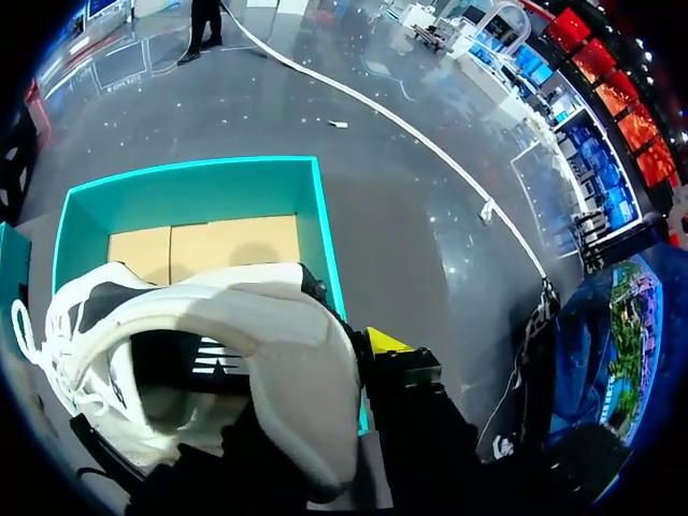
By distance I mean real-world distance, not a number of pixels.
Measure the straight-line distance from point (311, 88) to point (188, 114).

Around 0.315 metres.

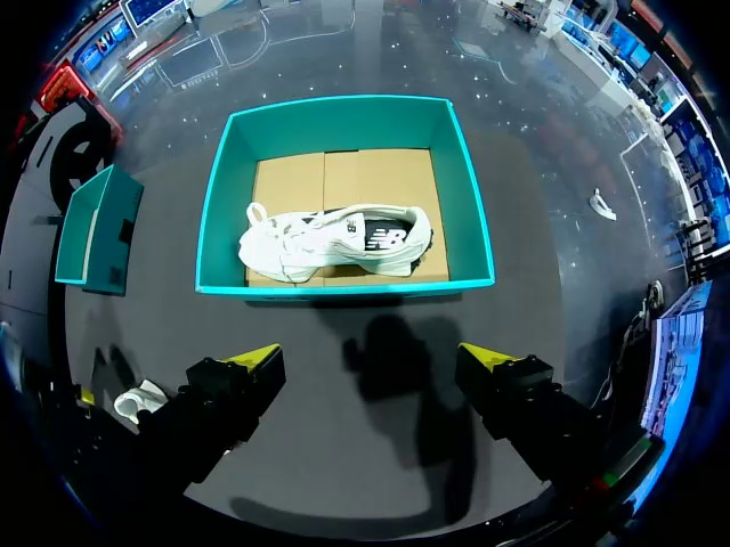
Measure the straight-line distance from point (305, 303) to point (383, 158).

Around 0.304 metres.

